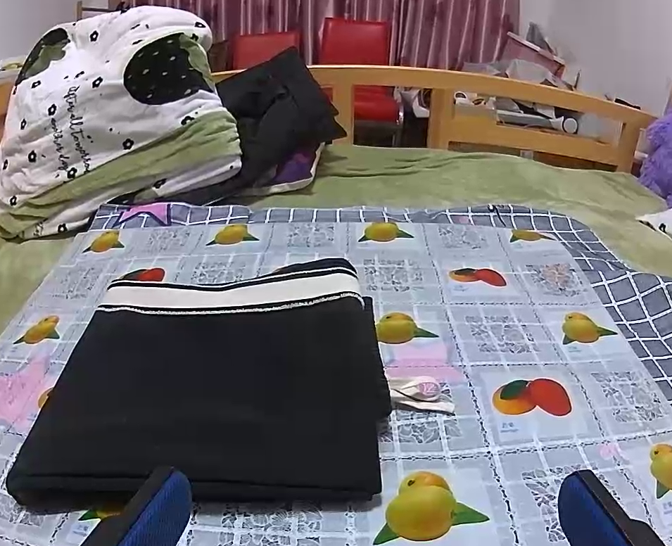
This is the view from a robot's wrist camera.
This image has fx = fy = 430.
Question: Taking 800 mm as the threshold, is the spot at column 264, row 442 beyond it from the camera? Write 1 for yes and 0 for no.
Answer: 0

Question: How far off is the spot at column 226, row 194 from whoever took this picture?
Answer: 839 mm.

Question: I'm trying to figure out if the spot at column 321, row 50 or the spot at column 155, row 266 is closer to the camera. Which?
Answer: The spot at column 155, row 266.

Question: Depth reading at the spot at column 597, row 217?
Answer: 874 mm.

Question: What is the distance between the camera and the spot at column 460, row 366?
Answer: 436 mm.

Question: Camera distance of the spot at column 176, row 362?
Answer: 386 mm.

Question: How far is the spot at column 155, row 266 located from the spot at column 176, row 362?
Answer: 294 mm.

